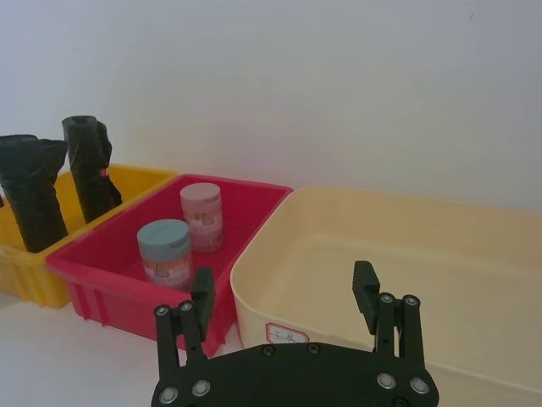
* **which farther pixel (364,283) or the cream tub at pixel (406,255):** The cream tub at pixel (406,255).
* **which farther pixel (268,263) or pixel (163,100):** Pixel (163,100).
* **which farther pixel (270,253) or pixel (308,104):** Pixel (308,104).
